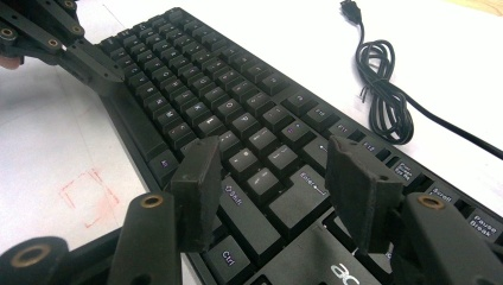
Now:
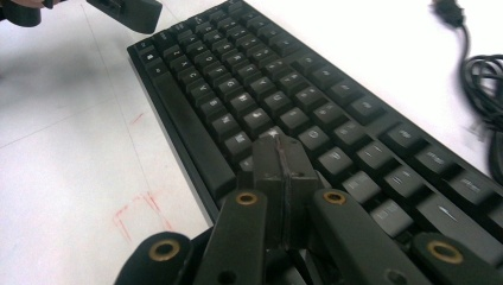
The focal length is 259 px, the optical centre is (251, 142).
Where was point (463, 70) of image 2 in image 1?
[358, 54]
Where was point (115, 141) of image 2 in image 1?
[64, 132]
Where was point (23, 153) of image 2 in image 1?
out of view
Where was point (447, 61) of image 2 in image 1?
[348, 48]
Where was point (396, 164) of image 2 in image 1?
[292, 120]
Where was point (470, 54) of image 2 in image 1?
[363, 42]
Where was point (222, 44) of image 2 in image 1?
[161, 44]
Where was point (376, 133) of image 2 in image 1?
[279, 100]
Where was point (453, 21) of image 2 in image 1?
[354, 19]
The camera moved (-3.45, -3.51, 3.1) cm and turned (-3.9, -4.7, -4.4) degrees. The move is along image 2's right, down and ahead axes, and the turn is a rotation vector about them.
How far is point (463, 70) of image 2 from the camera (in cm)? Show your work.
Match in image 1: (358, 54)
Lens distortion: small
Corrected for the turn = (358, 54) rotated by (3.9, 4.7, 4.4) degrees = (395, 40)
Parallax in x = 395 - 463 = -68 px
Pixels from centre = 395 - 251 = 144 px
Depth = (focal length · move right - pixels from centre · move ahead) / parallax = (259 · (-3.45) - 144 · 3.1) / (-68) = (-893.55 - 446.4) / (-68) = -1339.95 / (-68) = 19.7 cm
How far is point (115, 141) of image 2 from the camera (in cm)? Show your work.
Match in image 1: (64, 132)
Lens distortion: small
Corrected for the turn = (64, 132) rotated by (3.9, 4.7, 4.4) degrees = (95, 102)
Parallax in y = 102 - 141 = -39 px
Pixels from centre = 102 - 142 = -40 px
Depth = (focal length · move down - pixels from centre · move ahead) / parallax = (259 · (-3.51) - (-40) · 3.1) / (-39) = (-909.09 - (-124)) / (-39) = -785.09 / (-39) = 20.1 cm
